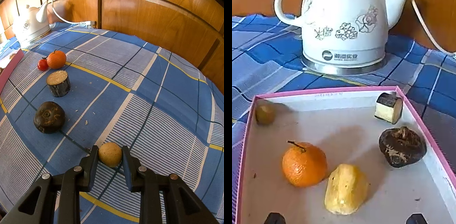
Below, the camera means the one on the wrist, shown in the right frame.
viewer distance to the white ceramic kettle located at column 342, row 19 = 375 mm
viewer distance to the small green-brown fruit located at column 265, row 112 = 296 mm
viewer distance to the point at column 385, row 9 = 401 mm
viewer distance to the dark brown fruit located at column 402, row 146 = 254 mm
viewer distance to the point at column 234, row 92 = 352 mm
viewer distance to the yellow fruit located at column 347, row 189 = 202 mm
